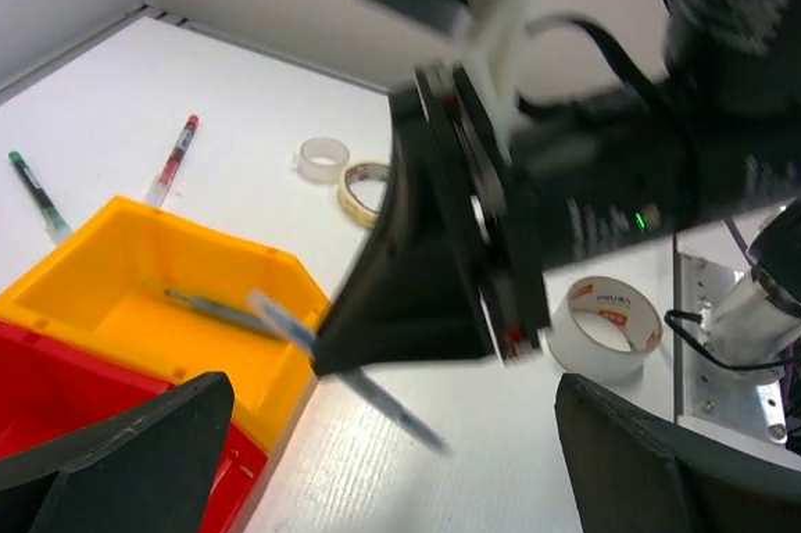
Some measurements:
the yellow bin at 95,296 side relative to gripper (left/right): left
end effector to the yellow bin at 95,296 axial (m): 0.178
